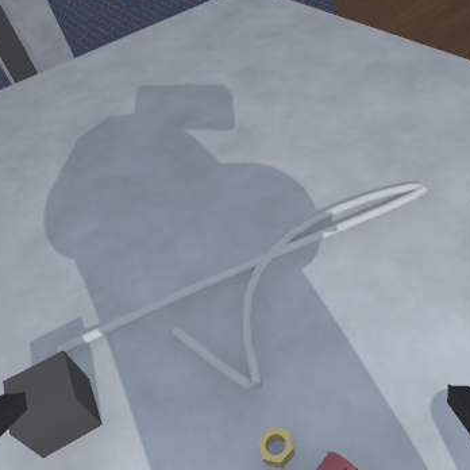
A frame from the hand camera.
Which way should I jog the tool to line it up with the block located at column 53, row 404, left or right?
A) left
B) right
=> A
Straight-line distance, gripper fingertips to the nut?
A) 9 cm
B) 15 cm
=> B
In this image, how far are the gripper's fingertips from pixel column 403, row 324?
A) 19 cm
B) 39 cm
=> A
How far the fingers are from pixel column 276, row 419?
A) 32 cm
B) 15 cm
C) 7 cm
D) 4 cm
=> B
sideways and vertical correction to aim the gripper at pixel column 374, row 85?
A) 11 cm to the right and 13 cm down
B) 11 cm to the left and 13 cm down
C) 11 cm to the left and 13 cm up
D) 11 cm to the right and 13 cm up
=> D
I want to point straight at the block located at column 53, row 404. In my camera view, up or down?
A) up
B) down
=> B
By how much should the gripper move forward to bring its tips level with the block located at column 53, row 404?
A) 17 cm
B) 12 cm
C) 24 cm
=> B
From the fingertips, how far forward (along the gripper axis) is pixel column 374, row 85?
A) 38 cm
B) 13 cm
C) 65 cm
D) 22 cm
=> A
